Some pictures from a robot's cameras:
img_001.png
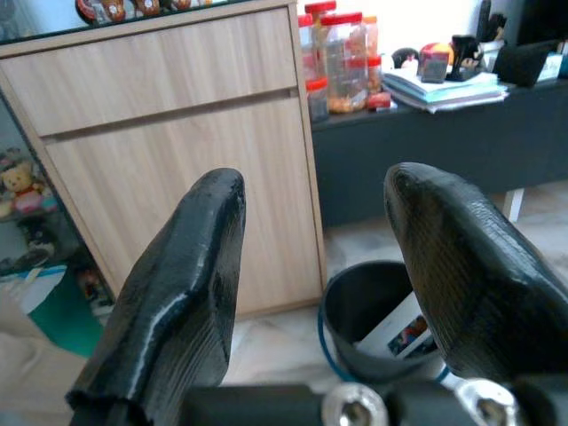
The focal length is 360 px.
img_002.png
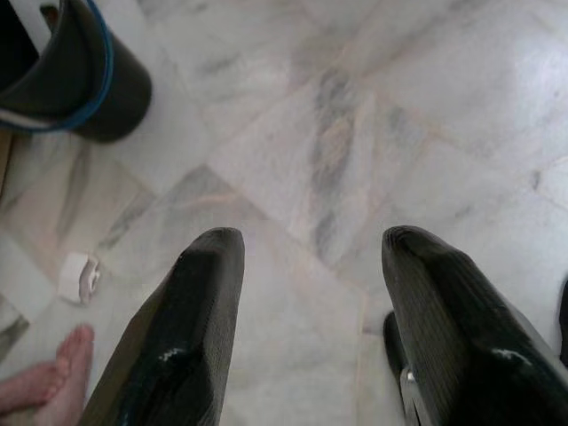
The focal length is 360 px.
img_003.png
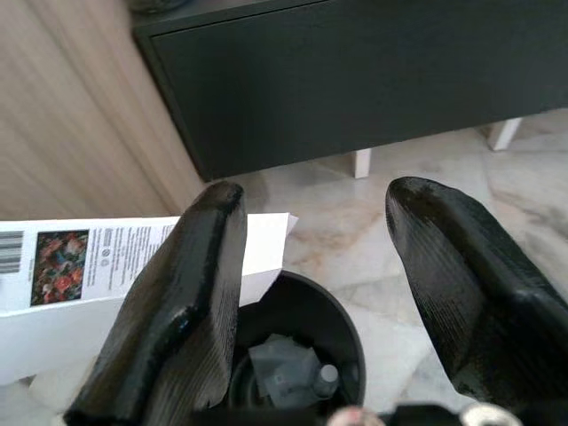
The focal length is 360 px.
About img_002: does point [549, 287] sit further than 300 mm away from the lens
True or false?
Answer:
True
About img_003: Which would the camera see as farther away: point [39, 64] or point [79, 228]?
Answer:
That would be point [39, 64].
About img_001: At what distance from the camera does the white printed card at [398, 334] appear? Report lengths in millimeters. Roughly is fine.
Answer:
Its depth is about 812 mm.
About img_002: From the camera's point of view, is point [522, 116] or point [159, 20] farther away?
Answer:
Point [159, 20].
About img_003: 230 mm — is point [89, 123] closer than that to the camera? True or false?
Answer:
False
